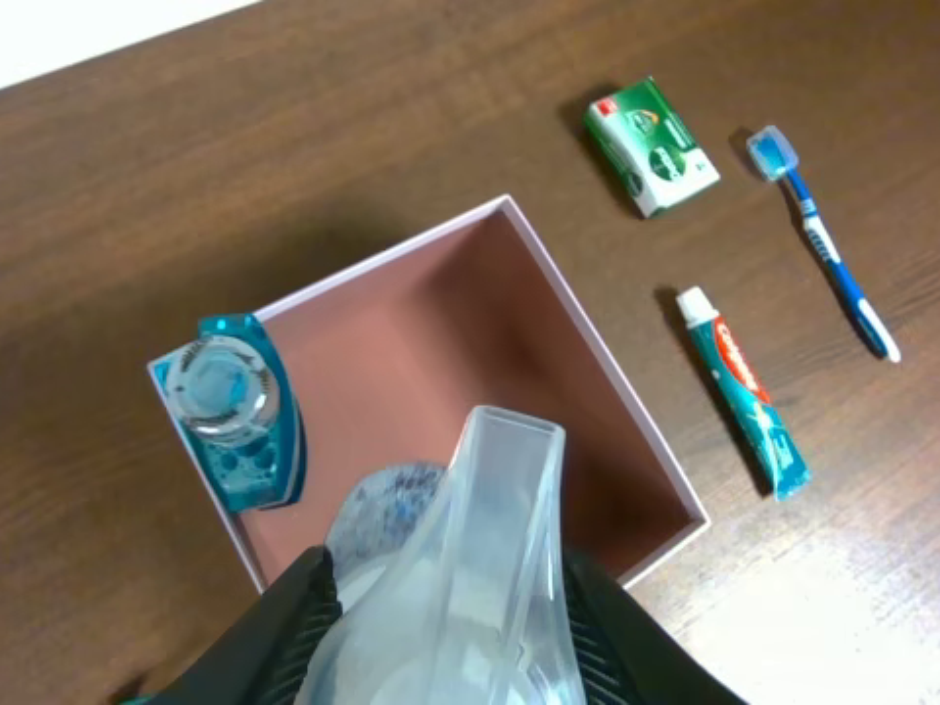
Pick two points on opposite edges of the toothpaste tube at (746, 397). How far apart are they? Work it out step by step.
Actual span ≈ 14.8 cm
Opposite edges: (688, 289), (797, 491)
Span in the image = √((797 - 688)² + (491 - 289)²) = 230 px
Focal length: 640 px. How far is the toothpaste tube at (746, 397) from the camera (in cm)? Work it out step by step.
Depth = focal length · actual span / span in the image = 640 · 14.8 / 230 = 41.2 cm
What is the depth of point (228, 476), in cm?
23.0
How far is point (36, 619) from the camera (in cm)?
32.7
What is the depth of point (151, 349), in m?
0.369
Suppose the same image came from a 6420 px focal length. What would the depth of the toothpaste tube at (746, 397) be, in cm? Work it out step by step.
Depth = focal length · actual span / span in the image = 6420 · 14.8 / 230 = 413.1 cm
